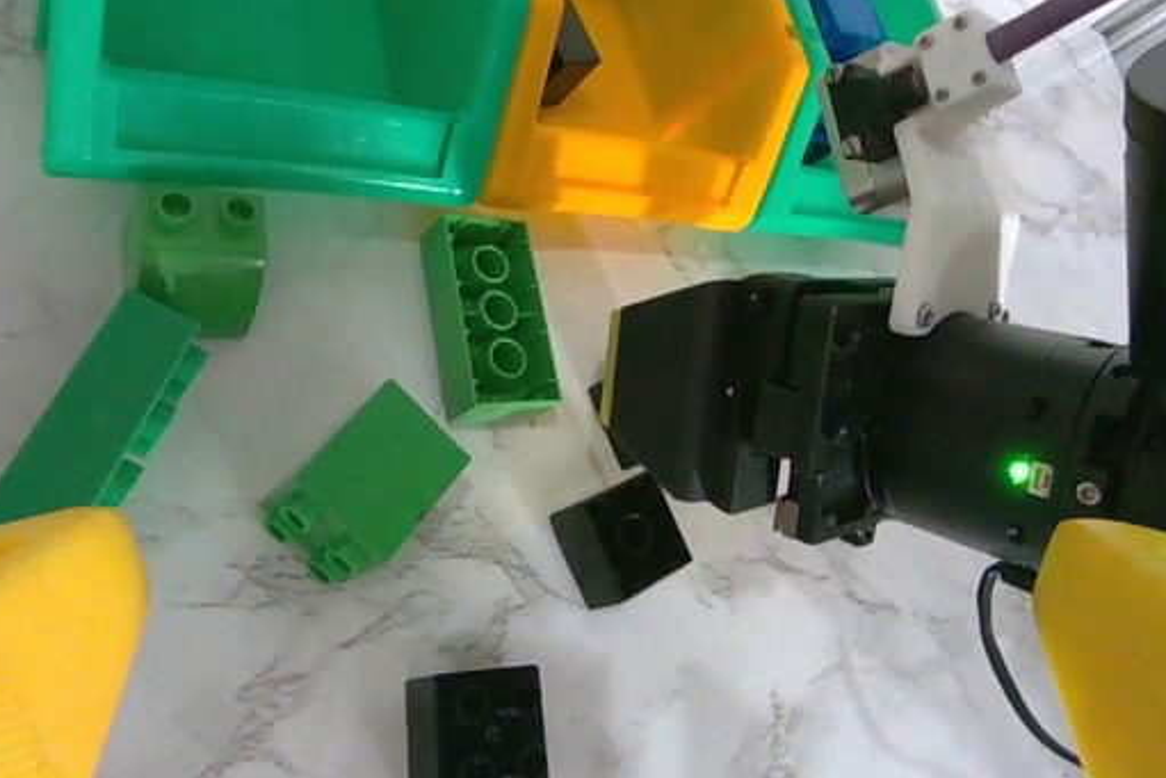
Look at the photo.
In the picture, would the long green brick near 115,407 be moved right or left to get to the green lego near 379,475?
right

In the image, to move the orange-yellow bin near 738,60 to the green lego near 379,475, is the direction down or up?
down

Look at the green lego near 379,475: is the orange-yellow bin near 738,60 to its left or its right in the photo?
right

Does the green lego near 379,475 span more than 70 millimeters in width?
no

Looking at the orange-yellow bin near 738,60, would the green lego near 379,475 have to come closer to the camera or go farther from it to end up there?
farther

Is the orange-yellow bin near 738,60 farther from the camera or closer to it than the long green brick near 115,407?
farther

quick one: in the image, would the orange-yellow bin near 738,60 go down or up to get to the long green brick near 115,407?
down

